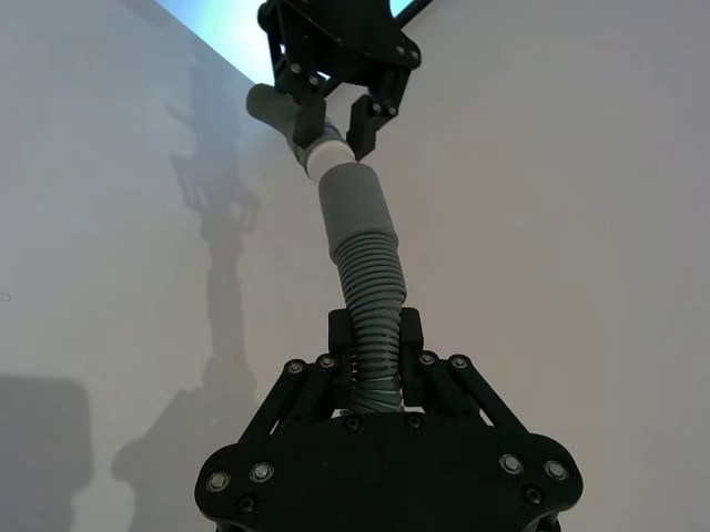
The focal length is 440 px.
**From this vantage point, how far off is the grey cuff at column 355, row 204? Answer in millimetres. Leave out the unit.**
189

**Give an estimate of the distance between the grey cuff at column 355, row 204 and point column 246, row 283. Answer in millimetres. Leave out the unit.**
173

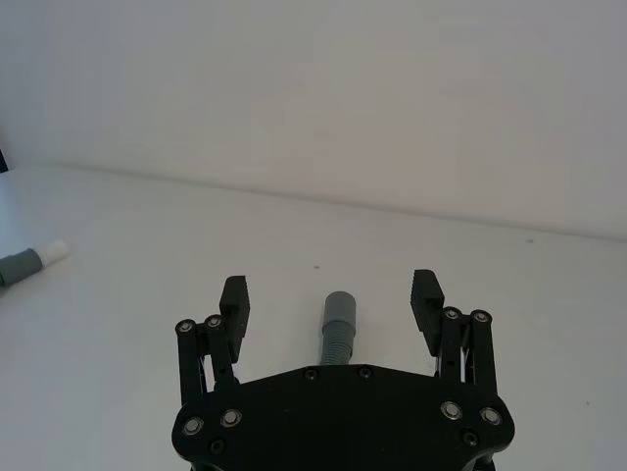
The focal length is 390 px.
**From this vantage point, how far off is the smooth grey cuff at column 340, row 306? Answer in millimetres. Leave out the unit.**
333

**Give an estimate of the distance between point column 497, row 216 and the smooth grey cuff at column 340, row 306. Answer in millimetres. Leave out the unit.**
297

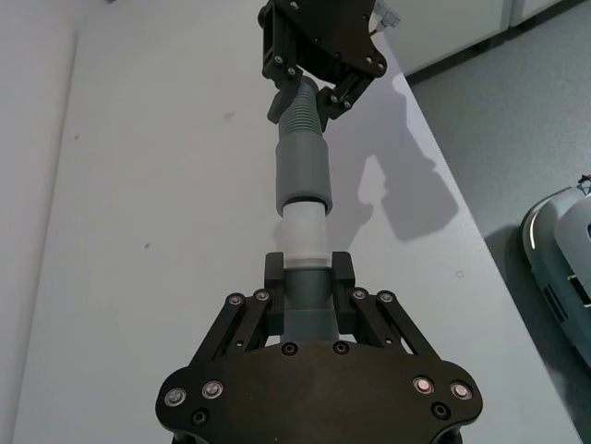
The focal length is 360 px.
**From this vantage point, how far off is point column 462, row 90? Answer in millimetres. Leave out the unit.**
1161

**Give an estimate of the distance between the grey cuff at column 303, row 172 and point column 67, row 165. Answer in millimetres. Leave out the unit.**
433

